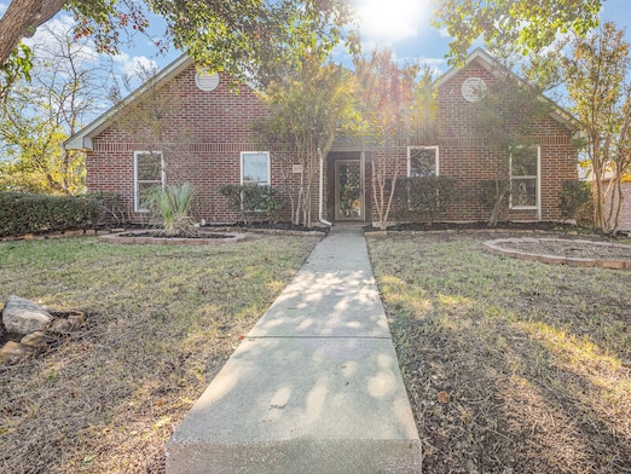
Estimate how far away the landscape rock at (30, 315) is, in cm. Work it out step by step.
Endpoints: (2, 317), (53, 317)
Real size ≈ 37.0 cm
Apparent size = 53 - 2 = 51 px
Focal length ≈ 340 px
Distance from the camera = focal length × real size / apparent size = 340 × 37.0 / 51 = 246.7 cm
